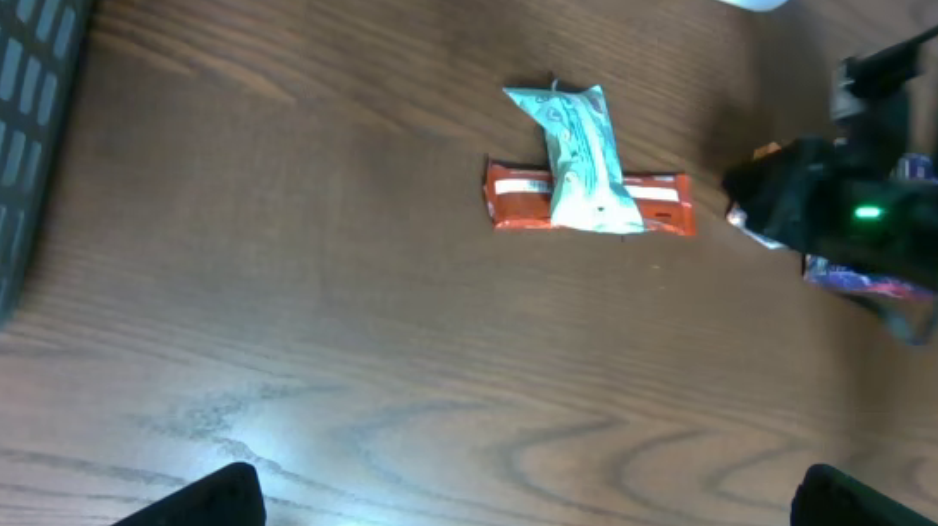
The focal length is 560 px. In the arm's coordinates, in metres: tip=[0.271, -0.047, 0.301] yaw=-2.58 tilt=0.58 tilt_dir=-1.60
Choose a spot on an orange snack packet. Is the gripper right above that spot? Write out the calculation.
Orange snack packet: at (517, 186)
Going straight down, the gripper lands at: (368, 352)
Offset right in the picture ≈ 0.101 m
Offset up in the picture ≈ 0.121 m
Picture right, in the arm's axes = (cos(yaw), sin(yaw)) = (cos(-2.58), sin(-2.58)) = (-0.846, -0.533)
Picture up, in the arm's axes = (-sin(yaw), cos(yaw)) = (0.533, -0.846)
Move = offset right × picture right + offset up × picture up = 0.101 × (-0.846, -0.533) + 0.121 × (0.533, -0.846) = (-0.021, -0.156) m
Goal = tip + move = (0.271, -0.047) + (-0.021, -0.156) = (0.250, -0.203) m
Length of the move = √((-0.021)² + (-0.156)²) = 0.157 m
Lined up (within 0.02 m)? 0.157 ≥ 0.02, so no
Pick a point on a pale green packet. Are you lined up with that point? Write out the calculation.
Pale green packet: at (594, 205)
Going straight down, the gripper lands at: (368, 352)
Offset right in the picture ≈ 0.140 m
Offset up in the picture ≈ 0.102 m
Picture right, in the arm's axes = (cos(yaw), sin(yaw)) = (cos(-2.58), sin(-2.58)) = (-0.846, -0.533)
Picture up, in the arm's axes = (-sin(yaw), cos(yaw)) = (0.533, -0.846)
Move = offset right × picture right + offset up × picture up = 0.140 × (-0.846, -0.533) + 0.102 × (0.533, -0.846) = (-0.064, -0.161) m
Goal = tip + move = (0.271, -0.047) + (-0.064, -0.161) = (0.207, -0.208) m
Length of the move = √((-0.064)² + (-0.161)²) = 0.173 m
Lined up (within 0.02 m)? 0.173 ≥ 0.02, so no
